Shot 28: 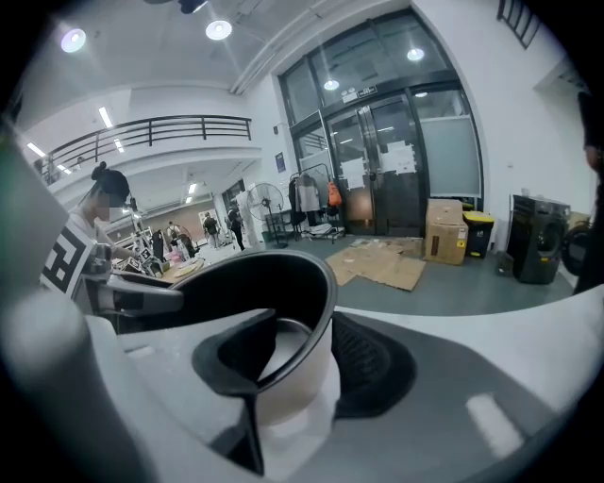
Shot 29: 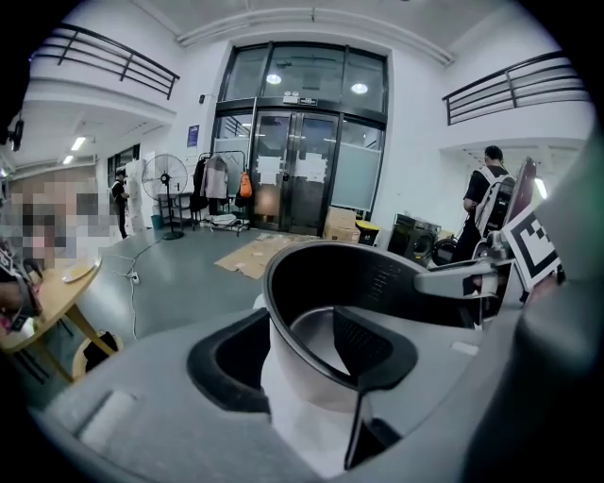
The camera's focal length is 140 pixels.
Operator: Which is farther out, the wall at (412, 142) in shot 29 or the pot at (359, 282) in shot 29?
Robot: The wall is deeper.
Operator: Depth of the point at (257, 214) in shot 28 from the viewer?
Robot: Roughly 3.71 metres.
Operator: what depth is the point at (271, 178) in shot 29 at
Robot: Roughly 2.63 metres from the viewpoint.
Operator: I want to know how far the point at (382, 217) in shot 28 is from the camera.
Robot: Estimated at 2.44 metres.
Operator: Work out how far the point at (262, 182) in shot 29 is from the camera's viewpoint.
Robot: The point at (262, 182) in shot 29 sits about 2.67 metres away.
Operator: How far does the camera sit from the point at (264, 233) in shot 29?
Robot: About 2.76 metres from the camera.
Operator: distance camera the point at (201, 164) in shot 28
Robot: Roughly 2.67 metres.
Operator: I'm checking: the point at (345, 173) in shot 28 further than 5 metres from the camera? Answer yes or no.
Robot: No.
